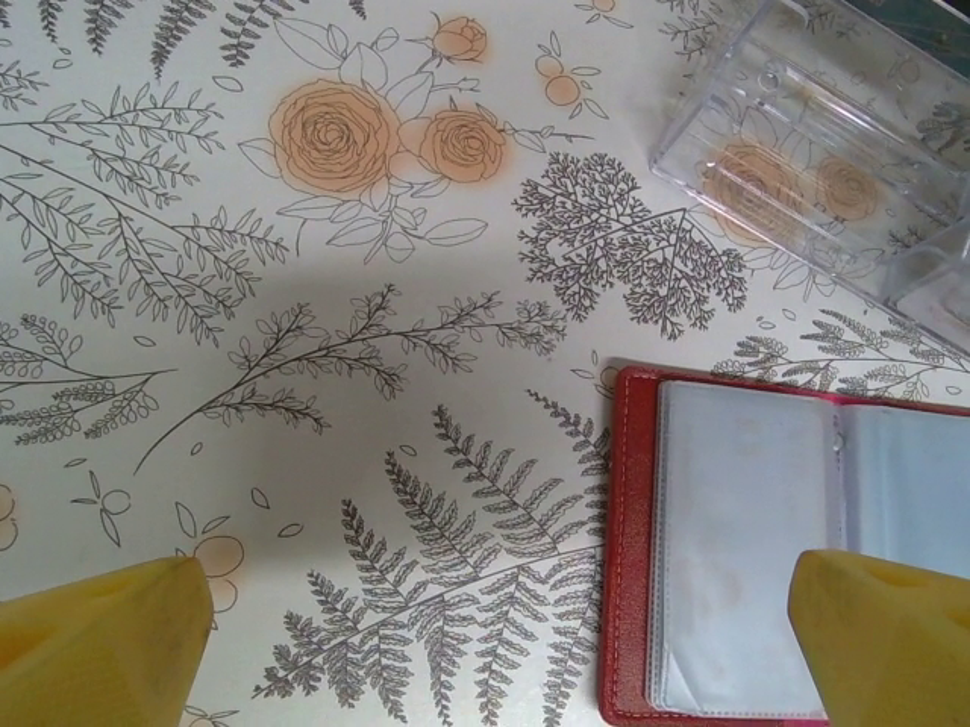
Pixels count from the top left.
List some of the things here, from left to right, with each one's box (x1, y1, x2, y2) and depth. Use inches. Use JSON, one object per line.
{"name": "red card holder", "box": [599, 368, 970, 727], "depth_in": 7.0}
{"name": "clear plastic organizer", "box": [650, 0, 970, 351], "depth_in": 8.8}

